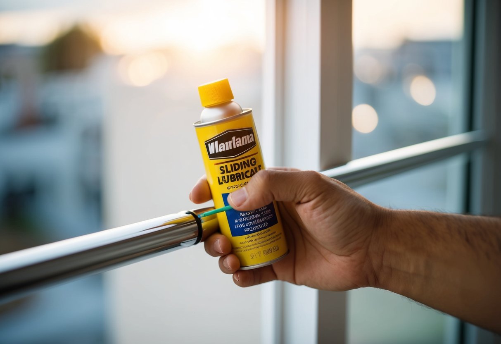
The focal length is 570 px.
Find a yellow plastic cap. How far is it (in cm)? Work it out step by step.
Location: (215, 92)
Edges: (200, 96), (231, 89)
Span in the image = √((231 − 200)² + (96 − 89)²) = 32 px
Real span ≈ 2.7 cm
Depth = focal length × real span / span in the image = 570 × 2.7 / 32 = 48.1 cm
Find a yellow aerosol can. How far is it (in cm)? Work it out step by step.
Location: (234, 173)
Edges: (211, 83), (262, 265)
Span in the image = √((262 − 211)² + (265 − 83)²) = 189 px
Real span ≈ 16.4 cm
Depth = focal length × real span / span in the image = 570 × 16.4 / 189 = 49.5 cm
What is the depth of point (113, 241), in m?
0.44
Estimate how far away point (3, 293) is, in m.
0.39
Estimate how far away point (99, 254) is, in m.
0.43
